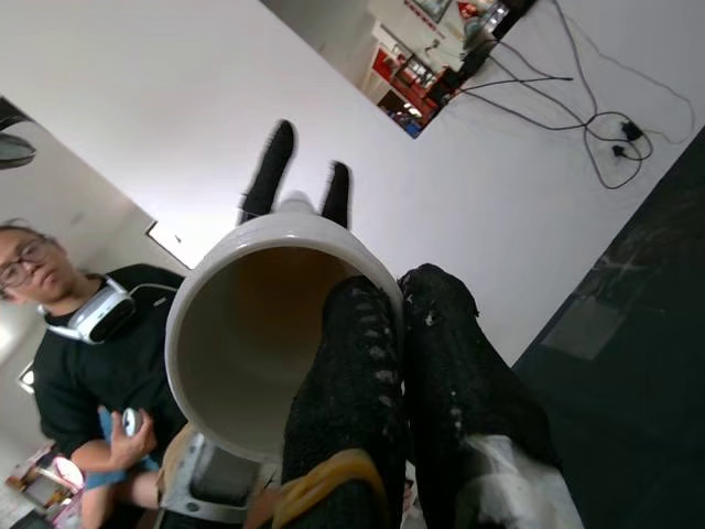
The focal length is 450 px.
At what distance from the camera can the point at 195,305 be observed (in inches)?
3.93

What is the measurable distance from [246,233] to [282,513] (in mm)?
54

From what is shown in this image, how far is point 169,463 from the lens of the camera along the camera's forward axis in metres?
0.295

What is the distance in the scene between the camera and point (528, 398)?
63 mm

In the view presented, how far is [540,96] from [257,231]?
3.961ft

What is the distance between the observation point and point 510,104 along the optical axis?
1118 millimetres

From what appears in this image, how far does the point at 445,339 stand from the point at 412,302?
0.015m

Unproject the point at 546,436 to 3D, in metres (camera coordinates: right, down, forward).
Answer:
(0.027, 0.025, 0.062)

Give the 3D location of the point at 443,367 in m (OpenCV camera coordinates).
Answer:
(0.013, 0.016, 0.067)

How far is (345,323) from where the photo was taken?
71mm

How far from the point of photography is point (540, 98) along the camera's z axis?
1125 mm

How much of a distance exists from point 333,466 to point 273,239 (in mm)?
45

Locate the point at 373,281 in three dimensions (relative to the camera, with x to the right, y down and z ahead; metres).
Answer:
(0.004, 0.005, 0.087)

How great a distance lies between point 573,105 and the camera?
1.130m

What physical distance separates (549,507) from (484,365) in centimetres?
2.0

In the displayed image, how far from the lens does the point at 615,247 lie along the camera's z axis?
484mm

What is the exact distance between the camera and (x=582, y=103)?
1.130m
